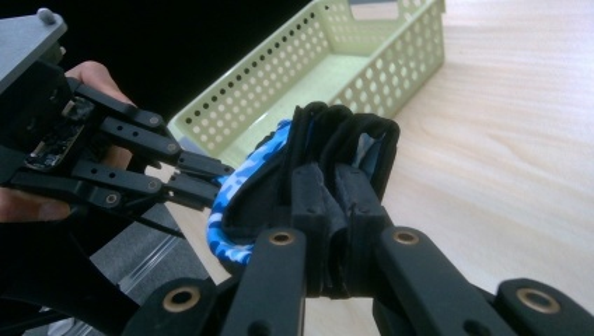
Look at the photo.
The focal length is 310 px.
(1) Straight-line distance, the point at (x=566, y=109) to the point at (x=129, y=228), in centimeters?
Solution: I'd say 179.6 centimeters.
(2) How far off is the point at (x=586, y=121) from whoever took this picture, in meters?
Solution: The camera is 0.238 meters from the point at (x=586, y=121).
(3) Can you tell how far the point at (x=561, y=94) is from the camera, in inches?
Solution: Depth: 10.3 inches.
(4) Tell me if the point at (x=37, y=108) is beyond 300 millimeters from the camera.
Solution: nope
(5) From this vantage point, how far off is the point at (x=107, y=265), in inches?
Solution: Roughly 58.6 inches from the viewpoint.
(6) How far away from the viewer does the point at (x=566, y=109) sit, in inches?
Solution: It's about 9.9 inches away.
